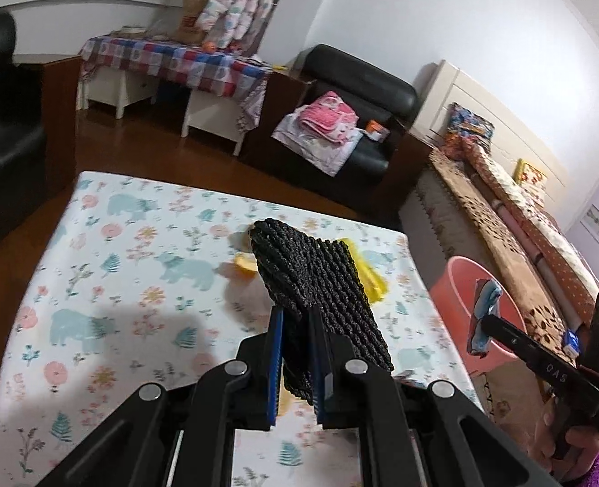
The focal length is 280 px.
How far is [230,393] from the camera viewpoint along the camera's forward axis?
0.215 feet

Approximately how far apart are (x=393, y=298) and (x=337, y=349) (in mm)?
304

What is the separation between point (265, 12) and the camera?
4.205ft

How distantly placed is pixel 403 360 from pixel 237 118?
4.647 ft

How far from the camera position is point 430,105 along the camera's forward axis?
5.334 ft

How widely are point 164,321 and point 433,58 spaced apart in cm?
221.1

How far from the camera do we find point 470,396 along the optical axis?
264mm

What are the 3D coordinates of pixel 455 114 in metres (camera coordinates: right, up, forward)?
(1.076, 0.887, 1.572)

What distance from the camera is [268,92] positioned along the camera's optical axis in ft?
4.05

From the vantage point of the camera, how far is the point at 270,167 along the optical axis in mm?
1475

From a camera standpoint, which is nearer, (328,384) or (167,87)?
(328,384)

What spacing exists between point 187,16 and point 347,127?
1231mm

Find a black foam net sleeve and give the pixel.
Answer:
(317,286)

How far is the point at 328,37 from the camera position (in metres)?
1.57

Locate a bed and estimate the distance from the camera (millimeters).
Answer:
(504,227), 910 millimeters

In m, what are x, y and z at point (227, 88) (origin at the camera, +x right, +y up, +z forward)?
(-0.373, 0.802, 1.259)

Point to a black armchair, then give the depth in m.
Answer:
(358, 104), 1.585 m

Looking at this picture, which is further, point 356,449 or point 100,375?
point 356,449

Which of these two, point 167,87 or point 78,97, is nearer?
point 78,97

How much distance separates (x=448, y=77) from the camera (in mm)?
1491
